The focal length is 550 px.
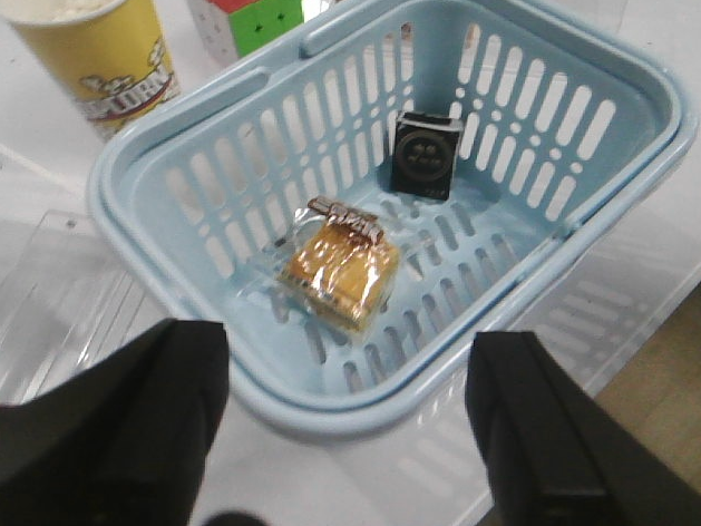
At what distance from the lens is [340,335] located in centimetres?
44.0

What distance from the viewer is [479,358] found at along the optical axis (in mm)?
107

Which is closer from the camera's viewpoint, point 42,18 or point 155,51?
point 42,18

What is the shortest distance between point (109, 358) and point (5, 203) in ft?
1.74

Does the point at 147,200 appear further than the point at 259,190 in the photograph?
No

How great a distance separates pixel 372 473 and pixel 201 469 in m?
0.32

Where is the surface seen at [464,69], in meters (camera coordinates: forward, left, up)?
(0.482, -0.102, 0.173)

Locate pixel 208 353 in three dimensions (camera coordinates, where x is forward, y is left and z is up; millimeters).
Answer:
(103, 26, -17)

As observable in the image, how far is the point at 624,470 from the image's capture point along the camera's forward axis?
7.3cm

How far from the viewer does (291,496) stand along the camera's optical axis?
390 mm

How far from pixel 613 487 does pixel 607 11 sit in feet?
2.34

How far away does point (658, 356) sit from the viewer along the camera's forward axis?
122.0 centimetres

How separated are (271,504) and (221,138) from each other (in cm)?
25.1

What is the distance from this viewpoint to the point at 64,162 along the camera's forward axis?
55.4 cm

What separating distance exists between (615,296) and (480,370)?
0.40 metres

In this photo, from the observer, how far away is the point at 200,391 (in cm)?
9.3

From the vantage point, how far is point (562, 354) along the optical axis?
1.419ft

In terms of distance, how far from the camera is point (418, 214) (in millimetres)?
494

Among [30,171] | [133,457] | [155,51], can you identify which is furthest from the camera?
[30,171]

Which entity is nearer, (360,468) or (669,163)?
(669,163)

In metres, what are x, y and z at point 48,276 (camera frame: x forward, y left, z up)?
(0.486, 0.265, -0.012)

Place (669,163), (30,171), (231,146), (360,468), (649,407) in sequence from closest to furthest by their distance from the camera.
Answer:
(669,163) < (231,146) < (360,468) < (30,171) < (649,407)

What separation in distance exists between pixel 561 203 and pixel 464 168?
0.303 ft
